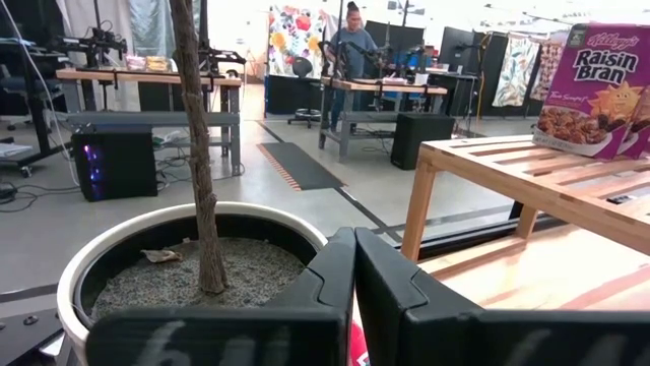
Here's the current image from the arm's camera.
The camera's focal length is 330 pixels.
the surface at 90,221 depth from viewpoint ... 2.11 metres
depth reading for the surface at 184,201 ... 2.46 metres
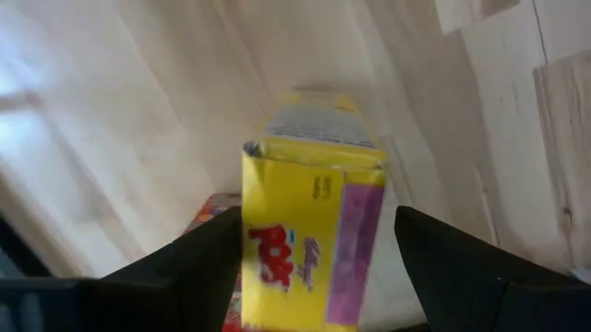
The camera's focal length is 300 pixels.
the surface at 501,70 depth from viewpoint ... 0.17 metres
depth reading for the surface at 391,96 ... 0.18 metres
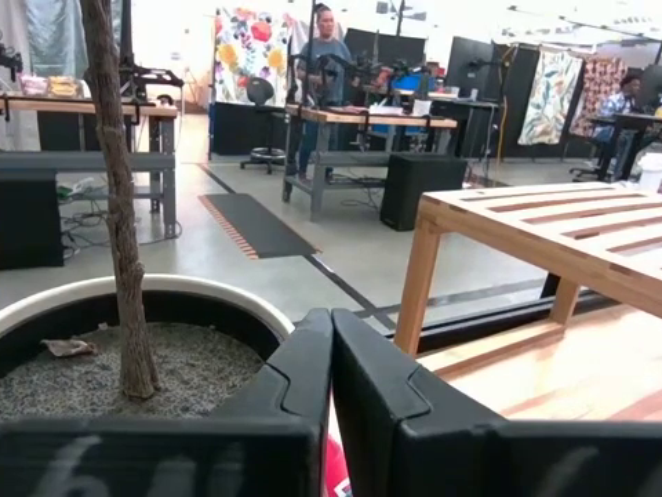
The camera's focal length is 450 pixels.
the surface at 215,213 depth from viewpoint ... 3.59 metres
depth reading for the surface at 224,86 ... 4.52 metres
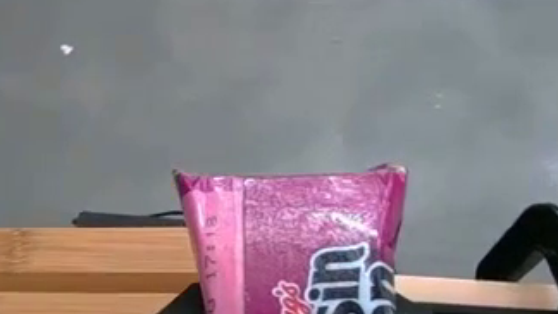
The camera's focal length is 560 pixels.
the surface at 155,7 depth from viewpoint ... 1.80 metres
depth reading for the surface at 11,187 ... 1.44 metres
